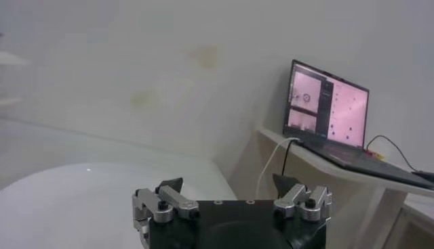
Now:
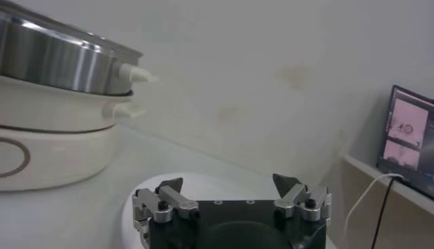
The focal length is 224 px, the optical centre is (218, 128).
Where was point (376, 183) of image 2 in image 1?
[279, 147]
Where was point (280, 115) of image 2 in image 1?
[195, 94]
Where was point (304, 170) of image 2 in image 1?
[225, 145]
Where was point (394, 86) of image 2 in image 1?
[293, 61]
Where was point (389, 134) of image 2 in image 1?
[292, 104]
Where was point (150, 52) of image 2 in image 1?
[39, 34]
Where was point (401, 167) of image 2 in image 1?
[302, 131]
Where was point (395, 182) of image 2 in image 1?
[292, 144]
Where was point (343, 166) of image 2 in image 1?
[259, 137]
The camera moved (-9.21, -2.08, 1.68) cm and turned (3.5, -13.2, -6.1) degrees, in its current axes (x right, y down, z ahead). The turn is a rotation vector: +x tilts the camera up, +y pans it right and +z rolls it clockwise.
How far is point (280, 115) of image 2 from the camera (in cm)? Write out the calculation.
Same point in image 1: (195, 94)
Lens distortion: small
With the camera's turn undone = (195, 94) rotated by (-3.5, 13.2, 6.1) degrees = (250, 108)
Disparity in x = 250 - 280 = -30 px
Pixels from centre = 250 - 218 = 32 px
Depth = (focal length × move right - pixels from centre × move ahead) / disparity = (224 × (-9.21) - 32 × 1.68) / (-30) = (-2063.04 - 53.76) / (-30) = -2116.8 / (-30) = 70.6 cm
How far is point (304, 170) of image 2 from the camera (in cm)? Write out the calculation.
Same point in image 1: (225, 145)
Lens distortion: small
With the camera's turn undone = (225, 145) rotated by (-3.5, 13.2, 6.1) degrees = (275, 163)
Disparity in x = 275 - 304 = -29 px
Pixels from centre = 275 - 218 = 57 px
Depth = (focal length × move right - pixels from centre × move ahead) / disparity = (224 × (-9.21) - 57 × 1.68) / (-29) = (-2063.04 - 95.76) / (-29) = -2158.8 / (-29) = 74.4 cm
